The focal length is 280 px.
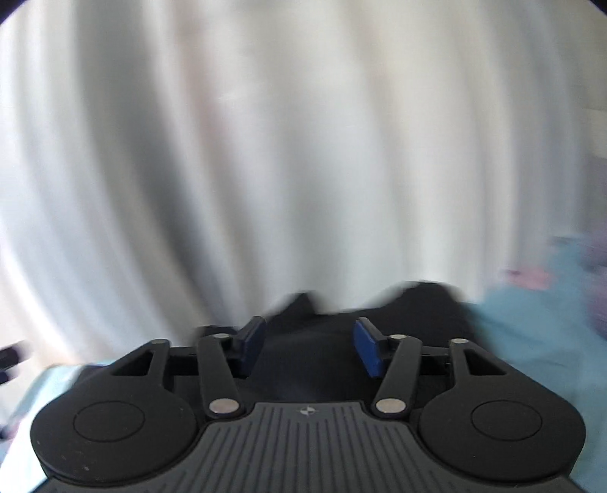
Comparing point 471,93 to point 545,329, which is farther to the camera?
point 471,93

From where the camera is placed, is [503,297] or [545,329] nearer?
[545,329]

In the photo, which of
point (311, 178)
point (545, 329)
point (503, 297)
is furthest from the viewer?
point (311, 178)

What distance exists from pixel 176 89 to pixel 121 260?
0.297m

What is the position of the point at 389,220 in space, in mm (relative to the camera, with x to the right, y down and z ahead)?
(135, -62, 459)

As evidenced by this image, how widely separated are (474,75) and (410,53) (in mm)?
115

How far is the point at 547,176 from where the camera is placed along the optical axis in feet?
1.370

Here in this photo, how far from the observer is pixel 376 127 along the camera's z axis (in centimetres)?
38.4

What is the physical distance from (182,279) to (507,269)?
636 millimetres

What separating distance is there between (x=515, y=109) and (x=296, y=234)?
0.461 metres

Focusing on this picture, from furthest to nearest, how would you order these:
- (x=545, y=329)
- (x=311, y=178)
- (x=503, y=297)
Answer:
(x=311, y=178) → (x=503, y=297) → (x=545, y=329)

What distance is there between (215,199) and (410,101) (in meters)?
0.337

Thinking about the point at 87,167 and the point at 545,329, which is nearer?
the point at 545,329

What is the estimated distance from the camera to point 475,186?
1.417 ft

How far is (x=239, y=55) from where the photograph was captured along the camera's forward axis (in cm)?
31.1

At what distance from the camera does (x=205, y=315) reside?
0.515 metres

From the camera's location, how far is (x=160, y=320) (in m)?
0.477

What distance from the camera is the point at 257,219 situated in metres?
0.447

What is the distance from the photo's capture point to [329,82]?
1.135 ft

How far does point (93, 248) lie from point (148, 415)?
0.514m

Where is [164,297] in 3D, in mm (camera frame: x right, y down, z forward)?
(-256, 71, 458)

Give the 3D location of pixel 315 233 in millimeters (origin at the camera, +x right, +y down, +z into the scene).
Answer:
(11, -41, 463)

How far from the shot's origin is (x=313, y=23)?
11.60 inches
